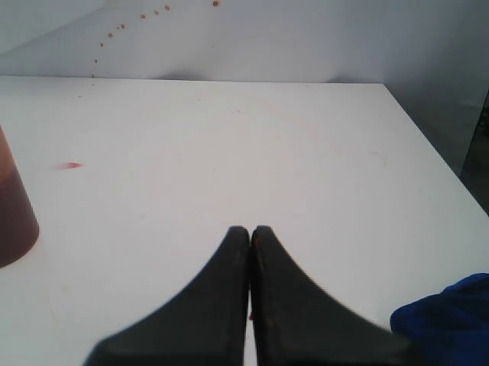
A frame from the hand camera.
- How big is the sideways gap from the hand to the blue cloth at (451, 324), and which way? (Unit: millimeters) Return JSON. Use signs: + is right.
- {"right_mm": 157}
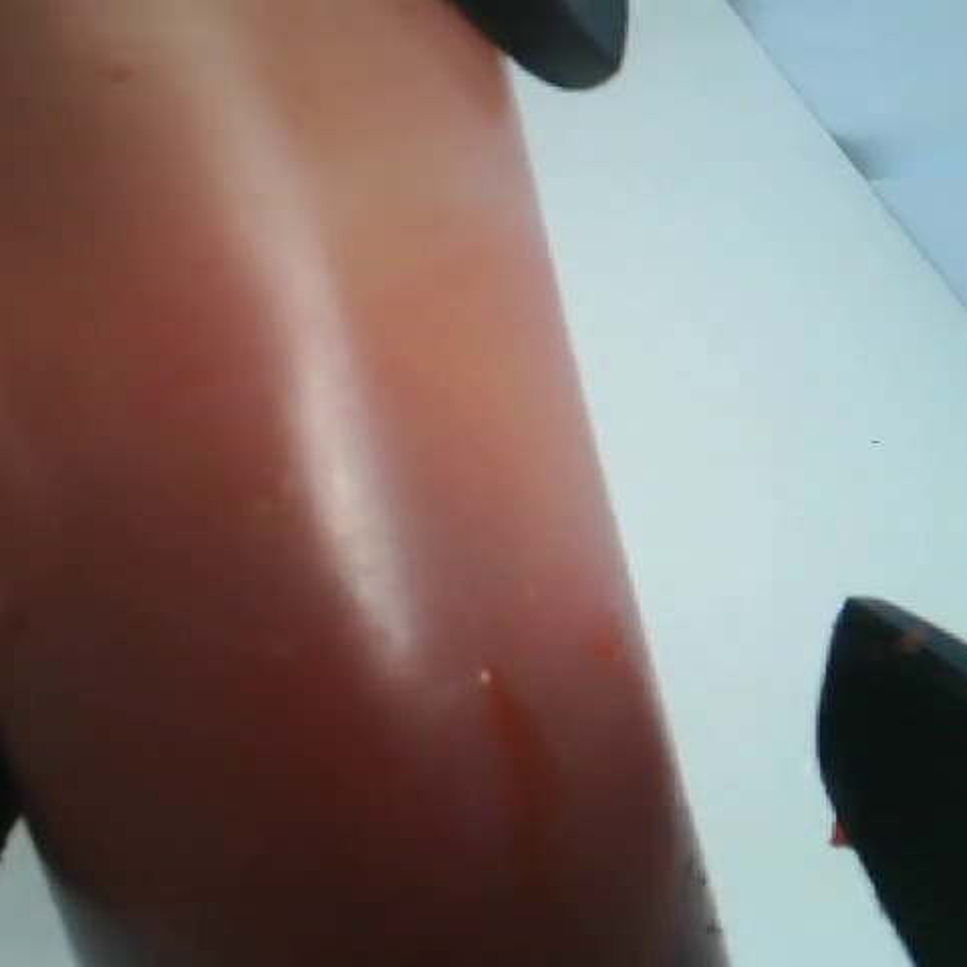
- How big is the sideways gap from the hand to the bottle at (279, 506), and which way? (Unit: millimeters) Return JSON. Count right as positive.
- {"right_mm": -12}
